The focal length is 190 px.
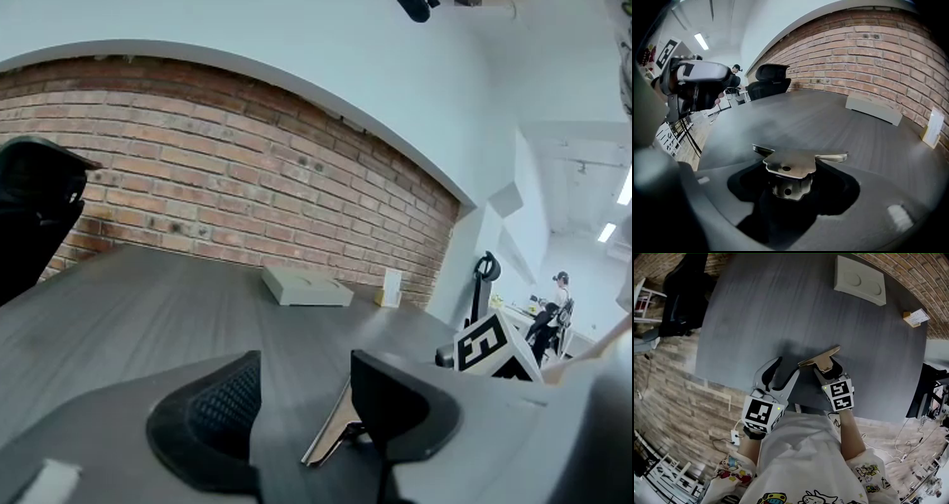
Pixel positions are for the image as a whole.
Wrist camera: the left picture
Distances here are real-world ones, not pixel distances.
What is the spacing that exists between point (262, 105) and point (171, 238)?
572 millimetres

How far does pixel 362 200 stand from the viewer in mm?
826

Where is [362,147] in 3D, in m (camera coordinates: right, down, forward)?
(0.204, -0.452, 0.770)

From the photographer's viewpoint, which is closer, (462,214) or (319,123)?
(319,123)

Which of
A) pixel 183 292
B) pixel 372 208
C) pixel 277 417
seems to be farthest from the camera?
pixel 372 208

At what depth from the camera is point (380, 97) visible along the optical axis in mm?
604

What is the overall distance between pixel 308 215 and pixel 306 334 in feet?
1.609

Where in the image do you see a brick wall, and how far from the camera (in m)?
[217,161], 0.571 m

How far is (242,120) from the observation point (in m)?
0.569

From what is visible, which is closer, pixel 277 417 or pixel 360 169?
pixel 277 417

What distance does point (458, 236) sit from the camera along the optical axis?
1.132 meters

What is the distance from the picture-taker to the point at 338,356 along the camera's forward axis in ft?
1.059

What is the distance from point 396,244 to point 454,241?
551 mm

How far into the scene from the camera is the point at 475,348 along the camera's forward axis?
0.146 meters

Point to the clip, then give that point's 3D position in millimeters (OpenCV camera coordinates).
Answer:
(330,430), at (19, 203, 167)

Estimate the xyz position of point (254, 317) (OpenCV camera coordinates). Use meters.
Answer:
(-0.127, 0.134, 0.368)

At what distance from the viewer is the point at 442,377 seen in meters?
0.053

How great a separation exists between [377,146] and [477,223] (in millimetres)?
835

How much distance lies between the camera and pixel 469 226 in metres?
1.070
